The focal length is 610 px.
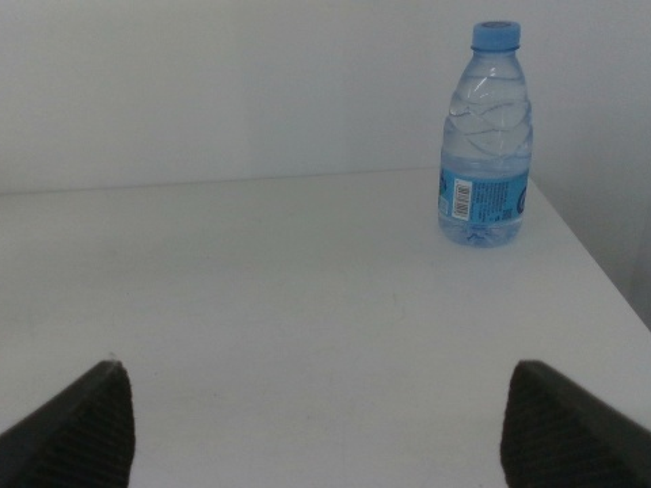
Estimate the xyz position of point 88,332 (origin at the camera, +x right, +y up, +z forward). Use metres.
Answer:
(-0.163, -0.061, 0.415)

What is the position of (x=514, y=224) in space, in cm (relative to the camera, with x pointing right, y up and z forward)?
(14.6, 1.5, 48.6)

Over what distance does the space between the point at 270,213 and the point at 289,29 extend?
0.555 feet

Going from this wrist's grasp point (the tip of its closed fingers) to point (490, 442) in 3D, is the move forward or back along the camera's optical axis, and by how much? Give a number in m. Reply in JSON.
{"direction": "forward", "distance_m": 0.208}

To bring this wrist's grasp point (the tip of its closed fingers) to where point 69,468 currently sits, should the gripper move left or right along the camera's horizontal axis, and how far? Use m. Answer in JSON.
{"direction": "left", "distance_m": 0.036}

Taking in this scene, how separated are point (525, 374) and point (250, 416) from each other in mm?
259

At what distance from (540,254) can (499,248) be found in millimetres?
30

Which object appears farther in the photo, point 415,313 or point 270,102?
point 270,102

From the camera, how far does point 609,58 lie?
58.7 cm

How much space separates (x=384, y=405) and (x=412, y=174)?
327 mm

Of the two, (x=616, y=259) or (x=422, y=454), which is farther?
(x=616, y=259)

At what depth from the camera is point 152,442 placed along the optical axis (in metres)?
0.33

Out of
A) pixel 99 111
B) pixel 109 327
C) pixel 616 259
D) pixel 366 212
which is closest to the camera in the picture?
pixel 109 327

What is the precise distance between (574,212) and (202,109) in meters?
0.40

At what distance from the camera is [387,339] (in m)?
0.40

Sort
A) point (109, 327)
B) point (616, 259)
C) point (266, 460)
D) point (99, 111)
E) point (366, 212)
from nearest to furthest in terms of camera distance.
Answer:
point (266, 460) < point (109, 327) < point (366, 212) < point (99, 111) < point (616, 259)

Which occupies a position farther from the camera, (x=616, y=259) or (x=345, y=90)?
(x=616, y=259)

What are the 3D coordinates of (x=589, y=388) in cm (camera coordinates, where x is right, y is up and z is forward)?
(14.8, -8.1, 35.7)

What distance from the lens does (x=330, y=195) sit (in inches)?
23.29

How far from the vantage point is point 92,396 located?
96 millimetres

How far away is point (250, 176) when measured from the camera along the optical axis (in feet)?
2.10

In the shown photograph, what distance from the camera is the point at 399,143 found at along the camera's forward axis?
0.63 meters

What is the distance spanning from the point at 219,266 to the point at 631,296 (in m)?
0.47

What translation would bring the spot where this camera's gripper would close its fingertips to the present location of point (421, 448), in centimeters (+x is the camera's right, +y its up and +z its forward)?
(5.1, -7.5, 20.7)

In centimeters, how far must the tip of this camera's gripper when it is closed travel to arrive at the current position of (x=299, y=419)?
23.6

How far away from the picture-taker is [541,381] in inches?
4.22

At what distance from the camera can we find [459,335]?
0.41 m
